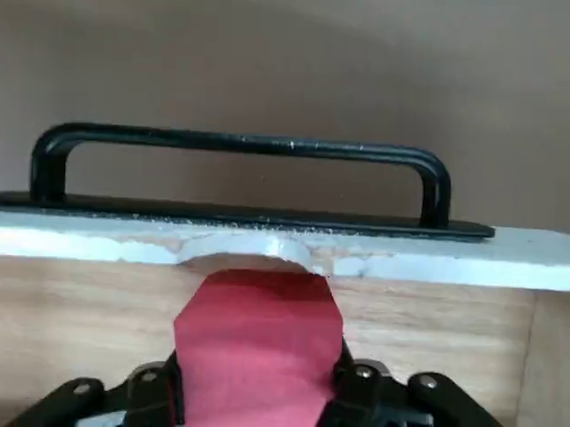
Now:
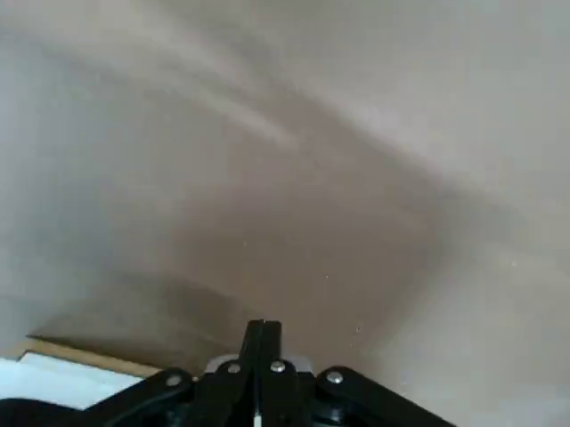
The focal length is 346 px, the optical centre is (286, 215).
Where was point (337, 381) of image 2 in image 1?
on the gripper
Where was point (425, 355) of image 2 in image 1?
hidden
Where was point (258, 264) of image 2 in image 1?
[277, 198]
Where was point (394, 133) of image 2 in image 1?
[357, 51]
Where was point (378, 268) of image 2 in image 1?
[382, 176]
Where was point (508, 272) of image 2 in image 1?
[495, 153]
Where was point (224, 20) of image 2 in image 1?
out of view
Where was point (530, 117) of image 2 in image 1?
[454, 14]
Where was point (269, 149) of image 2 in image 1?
[264, 87]
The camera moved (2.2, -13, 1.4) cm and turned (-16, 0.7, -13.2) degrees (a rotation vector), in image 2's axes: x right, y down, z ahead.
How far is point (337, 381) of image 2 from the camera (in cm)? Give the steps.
Same point in image 1: it moves with the camera, so can't triangulate
Depth ~ 10.0 cm
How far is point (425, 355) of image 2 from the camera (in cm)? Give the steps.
Same point in image 1: hidden, so can't triangulate
Depth ~ 29.3 cm
